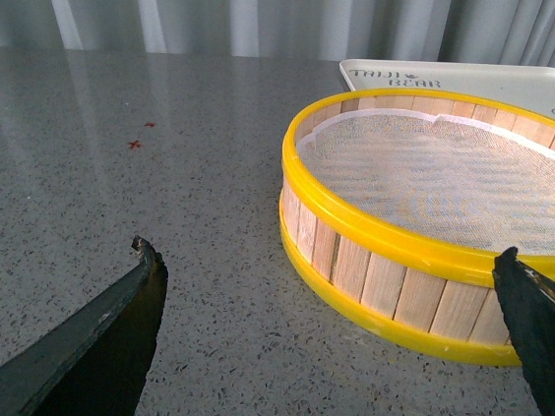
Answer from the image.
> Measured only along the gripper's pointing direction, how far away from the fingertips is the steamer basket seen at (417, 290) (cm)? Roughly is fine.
around 6 centimetres
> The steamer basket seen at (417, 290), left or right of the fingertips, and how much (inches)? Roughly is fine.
right by 2 inches
